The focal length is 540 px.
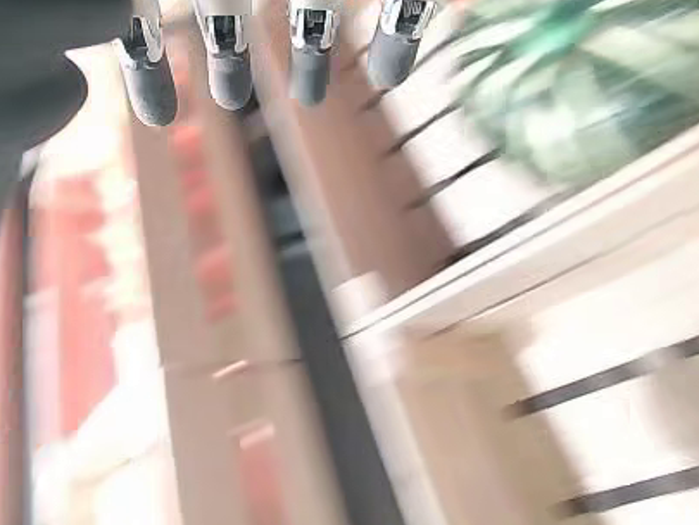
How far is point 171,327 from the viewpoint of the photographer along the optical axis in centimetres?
41.5

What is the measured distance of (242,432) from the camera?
0.405 m

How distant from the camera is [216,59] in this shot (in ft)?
0.590

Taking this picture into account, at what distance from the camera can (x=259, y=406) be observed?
0.423 m

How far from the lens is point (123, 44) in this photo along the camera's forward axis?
18.1 cm

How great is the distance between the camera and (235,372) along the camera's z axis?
1.404 feet

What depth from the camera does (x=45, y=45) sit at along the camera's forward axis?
0.176 feet

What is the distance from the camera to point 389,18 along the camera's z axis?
0.538 ft

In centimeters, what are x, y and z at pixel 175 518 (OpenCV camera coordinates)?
(-11.3, 16.6, 35.2)

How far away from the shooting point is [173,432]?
1.228ft
